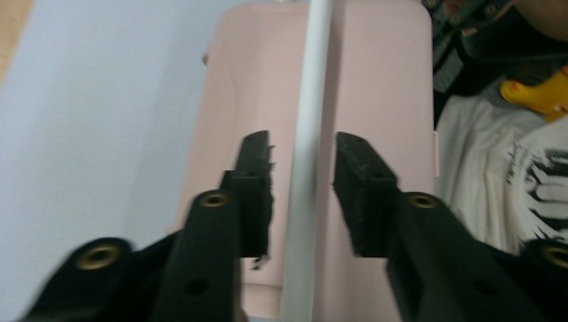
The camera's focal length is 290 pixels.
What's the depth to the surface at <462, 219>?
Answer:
about 15.8 in
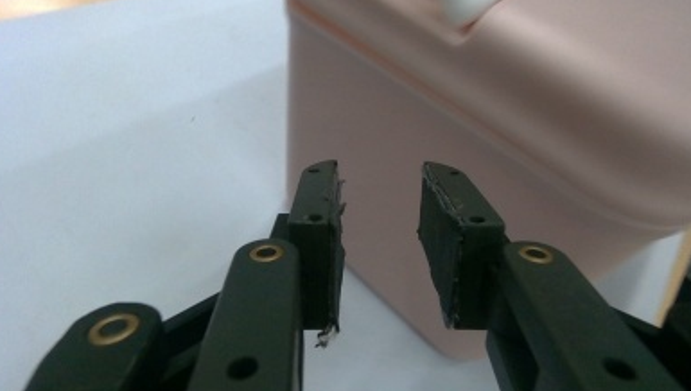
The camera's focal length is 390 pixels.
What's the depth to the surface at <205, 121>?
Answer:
about 11.3 in
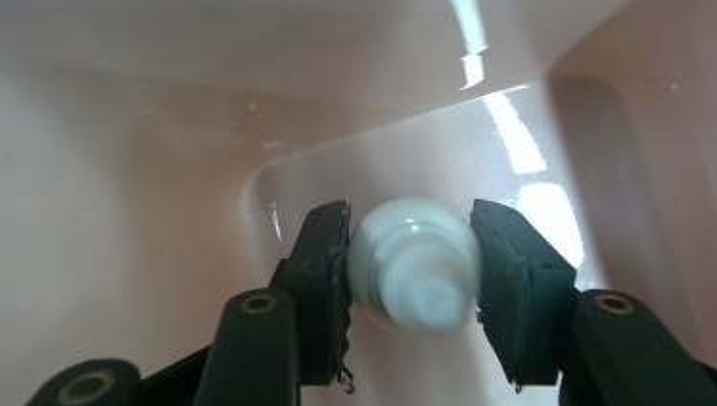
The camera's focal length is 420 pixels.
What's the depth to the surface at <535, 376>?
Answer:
about 2.9 in
